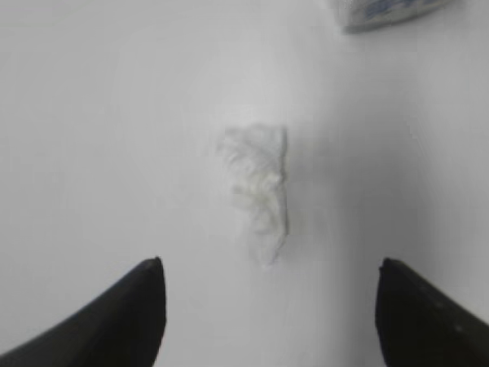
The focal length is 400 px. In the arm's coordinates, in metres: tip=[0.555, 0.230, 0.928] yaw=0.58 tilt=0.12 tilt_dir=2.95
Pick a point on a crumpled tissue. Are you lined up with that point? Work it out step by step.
Crumpled tissue: at (257, 190)
Where the gripper would land: (285, 171)
Gap right in the image: about -0.018 m
Gap up in the image: about -0.013 m
Image right, in the arm's axes = (cos(yaw), sin(yaw)) = (cos(0.58), sin(0.58)) = (0.836, 0.548)
Image up, in the arm's axes = (-sin(yaw), cos(yaw)) = (-0.548, 0.836)
Move = gap right * image right + gap up * image up = -0.018 * (0.836, 0.548) + (-0.013) * (-0.548, 0.836) = (-0.008, -0.021) m
Goal = tip + move = (0.555, 0.230) + (-0.008, -0.021) = (0.547, 0.209) m
Distance to move = sqrt((-0.008)^2 + (-0.021)^2) = 0.022 m
Lined up (within 0.02 m)? 0.022 >= 0.02, so no
